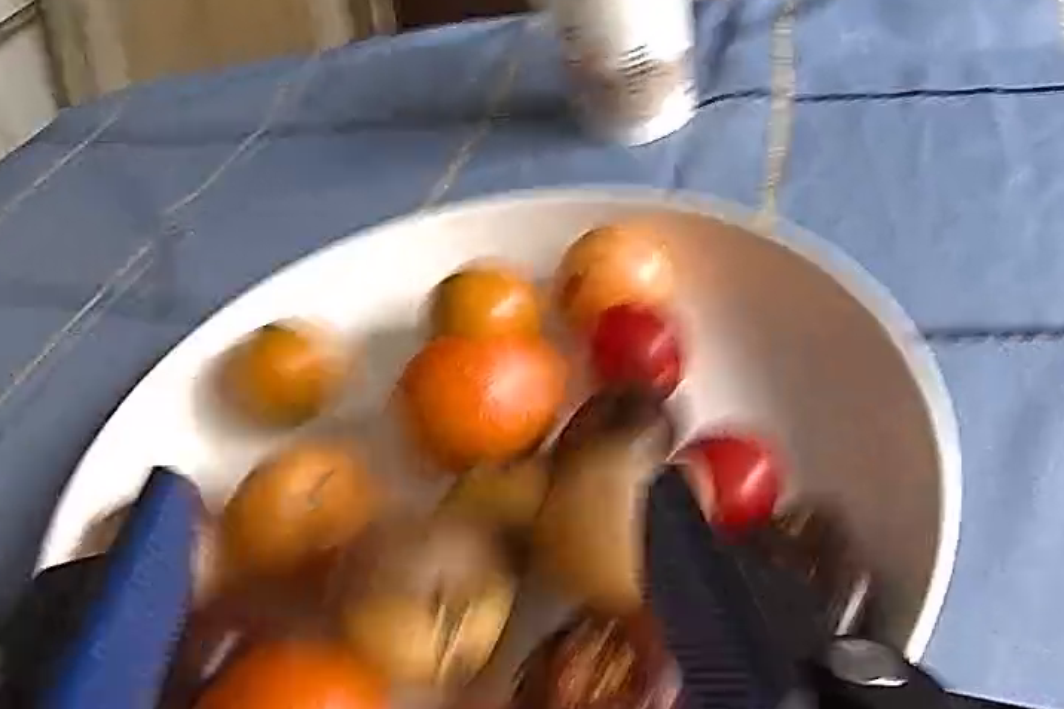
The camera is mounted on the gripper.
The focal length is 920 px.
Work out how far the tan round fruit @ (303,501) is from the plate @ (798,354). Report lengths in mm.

146 millimeters

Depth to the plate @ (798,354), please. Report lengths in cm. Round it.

25 centimeters

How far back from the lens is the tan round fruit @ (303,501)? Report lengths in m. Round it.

0.23 meters

